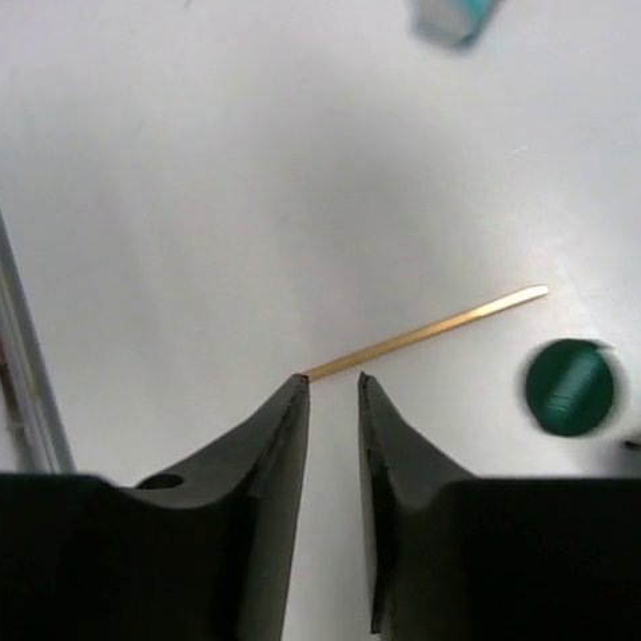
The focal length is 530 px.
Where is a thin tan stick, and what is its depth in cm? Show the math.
Location: (534, 293)
Endpoints: (307, 376), (546, 287)
Span in the image = √((546 − 307)² + (376 − 287)²) = 255 px
Real span ≈ 14.8 cm
Depth = focal length × real span / span in the image = 530 × 14.8 / 255 = 30.8 cm
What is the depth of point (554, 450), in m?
0.28
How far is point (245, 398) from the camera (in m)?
0.33
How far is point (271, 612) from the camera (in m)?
0.08
